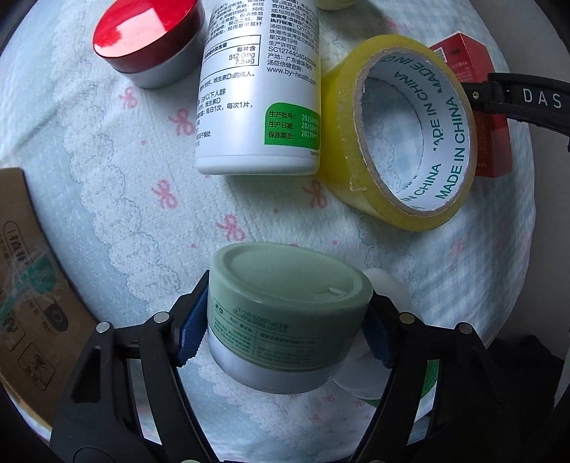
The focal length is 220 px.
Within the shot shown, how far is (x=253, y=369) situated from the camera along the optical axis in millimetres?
68

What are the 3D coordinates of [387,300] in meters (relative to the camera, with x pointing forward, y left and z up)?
(0.089, -0.048, -0.037)

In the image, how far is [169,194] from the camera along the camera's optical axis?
11.0cm

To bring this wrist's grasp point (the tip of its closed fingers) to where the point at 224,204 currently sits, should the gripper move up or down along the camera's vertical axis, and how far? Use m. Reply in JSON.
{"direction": "up", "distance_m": 0.044}

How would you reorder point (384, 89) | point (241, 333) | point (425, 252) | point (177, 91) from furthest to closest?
1. point (425, 252)
2. point (384, 89)
3. point (177, 91)
4. point (241, 333)

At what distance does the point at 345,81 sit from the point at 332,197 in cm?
6.8

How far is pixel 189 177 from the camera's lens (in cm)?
11.1

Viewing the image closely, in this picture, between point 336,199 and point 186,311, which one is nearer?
point 186,311

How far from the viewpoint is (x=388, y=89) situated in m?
0.123

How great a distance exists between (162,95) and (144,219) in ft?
0.244

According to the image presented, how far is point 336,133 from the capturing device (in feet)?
0.281

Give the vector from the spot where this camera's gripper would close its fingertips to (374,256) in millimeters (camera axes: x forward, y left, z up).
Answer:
(7, -61, 11)

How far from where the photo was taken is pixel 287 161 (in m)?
0.083

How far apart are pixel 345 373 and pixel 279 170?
0.402 ft

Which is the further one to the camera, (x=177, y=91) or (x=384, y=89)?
(x=384, y=89)

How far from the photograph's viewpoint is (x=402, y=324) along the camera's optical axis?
0.232 ft

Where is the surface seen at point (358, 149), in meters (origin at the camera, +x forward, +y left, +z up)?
(0.085, -0.031, 0.030)

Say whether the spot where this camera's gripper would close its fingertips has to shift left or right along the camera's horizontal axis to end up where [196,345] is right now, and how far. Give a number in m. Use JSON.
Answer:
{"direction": "left", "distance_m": 0.038}

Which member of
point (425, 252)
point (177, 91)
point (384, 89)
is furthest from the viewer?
point (425, 252)

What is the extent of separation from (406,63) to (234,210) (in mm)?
137

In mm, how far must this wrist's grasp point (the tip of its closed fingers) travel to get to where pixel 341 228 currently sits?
47

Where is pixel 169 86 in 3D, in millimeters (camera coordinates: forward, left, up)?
(99, 68, 80)

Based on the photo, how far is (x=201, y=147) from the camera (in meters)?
0.082

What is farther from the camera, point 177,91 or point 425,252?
point 425,252

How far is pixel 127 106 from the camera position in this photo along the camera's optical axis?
9.5cm

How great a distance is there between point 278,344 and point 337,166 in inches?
3.05

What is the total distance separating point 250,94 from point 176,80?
0.064 meters
